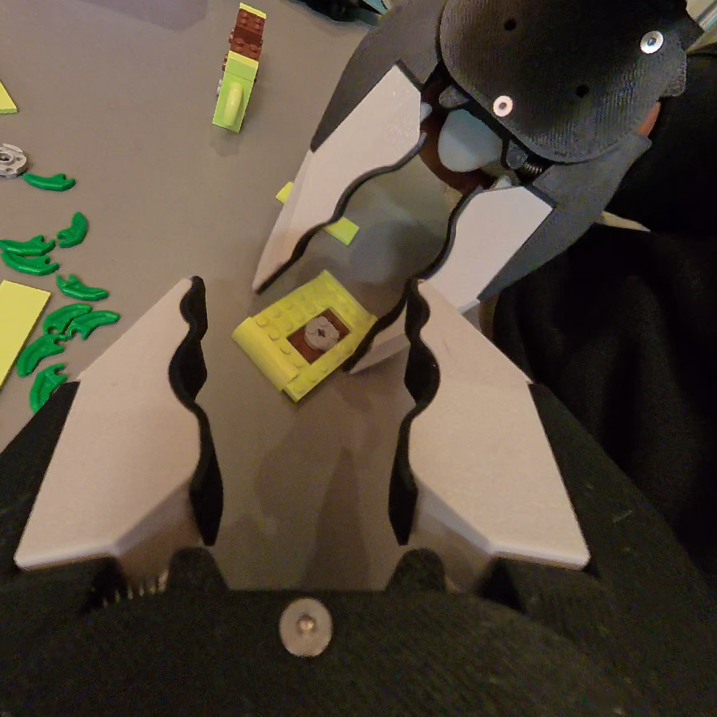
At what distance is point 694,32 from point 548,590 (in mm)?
164

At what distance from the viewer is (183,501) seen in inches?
2.65

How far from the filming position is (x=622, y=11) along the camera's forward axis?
13.3 centimetres

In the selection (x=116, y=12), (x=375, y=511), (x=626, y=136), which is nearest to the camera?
(x=626, y=136)

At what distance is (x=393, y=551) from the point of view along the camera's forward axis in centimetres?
17.6

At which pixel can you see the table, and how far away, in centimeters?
(140, 27), 25.1 centimeters

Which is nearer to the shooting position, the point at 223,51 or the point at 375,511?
the point at 375,511

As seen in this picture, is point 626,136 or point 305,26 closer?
point 626,136

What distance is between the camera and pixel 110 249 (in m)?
0.176

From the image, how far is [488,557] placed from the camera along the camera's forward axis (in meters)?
0.067

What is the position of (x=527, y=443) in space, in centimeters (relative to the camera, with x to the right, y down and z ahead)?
(2.9, 1.4, 8.3)

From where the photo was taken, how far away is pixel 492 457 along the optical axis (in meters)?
0.080

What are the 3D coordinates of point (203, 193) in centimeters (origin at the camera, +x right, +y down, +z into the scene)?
(-8.1, -8.5, 21.4)

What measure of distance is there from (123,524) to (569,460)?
0.236 feet

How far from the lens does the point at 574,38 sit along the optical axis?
0.136 metres

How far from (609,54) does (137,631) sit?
0.181m

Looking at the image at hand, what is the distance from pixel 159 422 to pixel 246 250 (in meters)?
0.147

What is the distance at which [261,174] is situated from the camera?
240 mm
